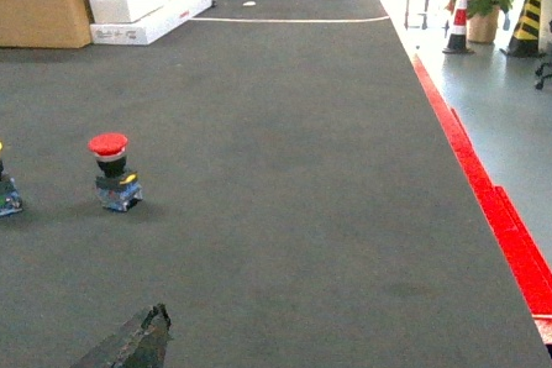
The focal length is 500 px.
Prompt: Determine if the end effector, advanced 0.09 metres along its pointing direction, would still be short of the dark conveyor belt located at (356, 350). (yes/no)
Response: yes

